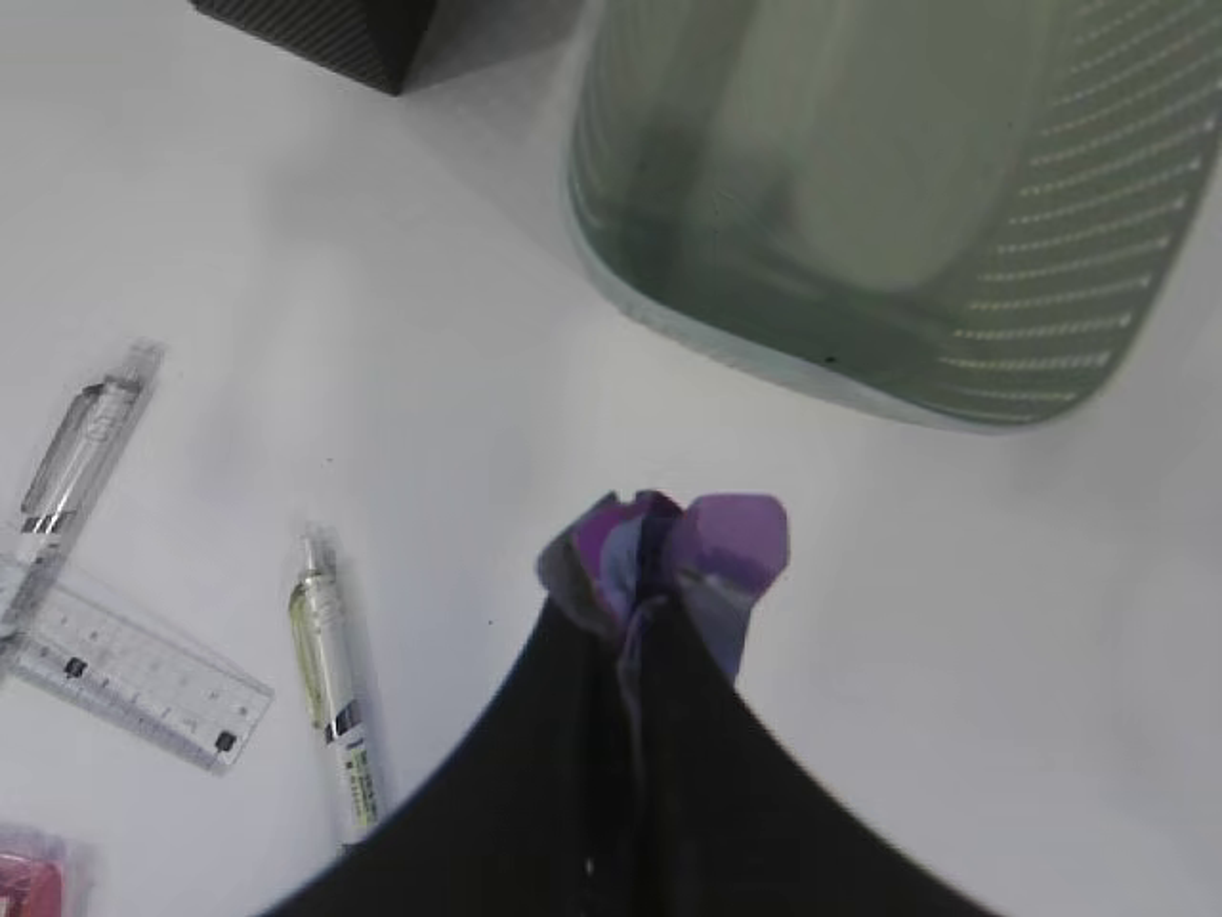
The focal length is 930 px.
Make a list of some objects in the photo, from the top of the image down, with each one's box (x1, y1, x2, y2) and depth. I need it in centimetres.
- green plastic basket: [569, 0, 1222, 426], 32.0 cm
- pen: [0, 342, 162, 657], 29.0 cm
- pen: [288, 533, 380, 848], 29.2 cm
- clear plastic ruler: [0, 556, 273, 774], 29.4 cm

